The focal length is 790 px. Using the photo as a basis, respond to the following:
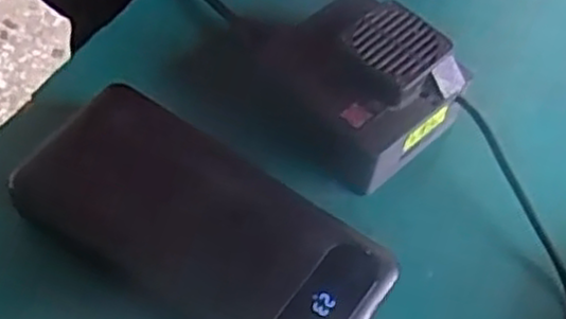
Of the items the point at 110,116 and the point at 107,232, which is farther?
the point at 110,116

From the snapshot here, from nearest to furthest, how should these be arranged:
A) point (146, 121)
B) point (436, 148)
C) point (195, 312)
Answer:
1. point (195, 312)
2. point (146, 121)
3. point (436, 148)

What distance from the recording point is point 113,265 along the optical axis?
1.018 feet

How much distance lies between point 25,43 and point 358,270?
114.5cm

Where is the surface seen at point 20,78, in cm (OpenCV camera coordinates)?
(-43.1, -13.2, 130.2)

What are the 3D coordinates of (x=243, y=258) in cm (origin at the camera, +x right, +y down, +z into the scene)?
(-1.6, 3.9, 31.1)

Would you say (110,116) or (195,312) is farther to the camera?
(110,116)

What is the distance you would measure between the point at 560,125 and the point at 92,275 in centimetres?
23.9

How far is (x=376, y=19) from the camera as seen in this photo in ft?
1.20

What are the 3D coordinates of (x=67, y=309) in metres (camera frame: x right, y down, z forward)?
(-0.084, 0.059, 0.306)

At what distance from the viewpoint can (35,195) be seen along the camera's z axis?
33.0 cm

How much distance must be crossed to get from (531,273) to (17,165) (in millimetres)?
231

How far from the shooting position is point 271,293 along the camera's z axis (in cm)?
30.6

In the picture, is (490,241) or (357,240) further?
(490,241)

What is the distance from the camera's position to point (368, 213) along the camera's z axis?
362 millimetres

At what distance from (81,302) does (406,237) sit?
0.476 ft

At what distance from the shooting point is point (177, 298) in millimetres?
305

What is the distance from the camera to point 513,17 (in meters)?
0.44

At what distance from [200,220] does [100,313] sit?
0.174ft

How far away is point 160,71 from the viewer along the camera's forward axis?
1.270ft

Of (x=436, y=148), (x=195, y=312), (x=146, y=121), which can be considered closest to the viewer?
(x=195, y=312)

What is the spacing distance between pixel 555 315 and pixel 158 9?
0.803 ft

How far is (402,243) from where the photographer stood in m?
0.35
